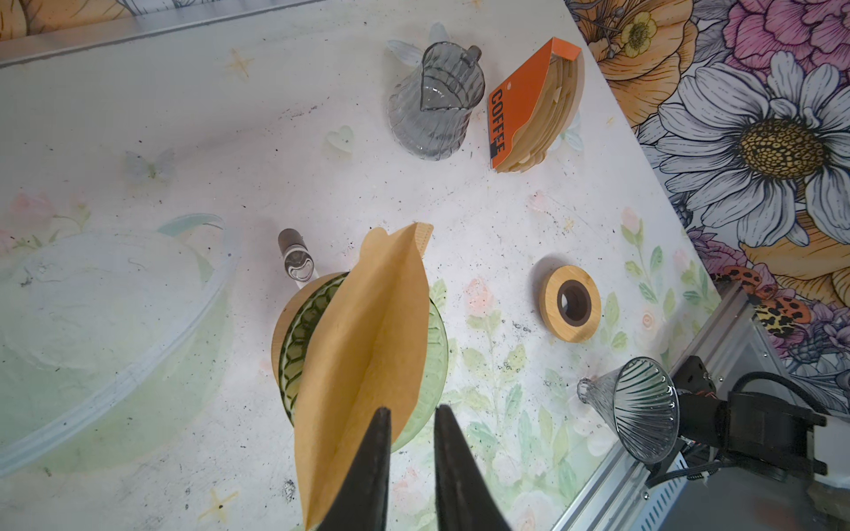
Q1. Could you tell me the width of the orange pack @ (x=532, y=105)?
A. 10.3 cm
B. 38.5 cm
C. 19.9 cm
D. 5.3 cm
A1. A.

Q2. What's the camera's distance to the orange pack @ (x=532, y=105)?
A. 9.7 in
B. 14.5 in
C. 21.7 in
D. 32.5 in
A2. B.

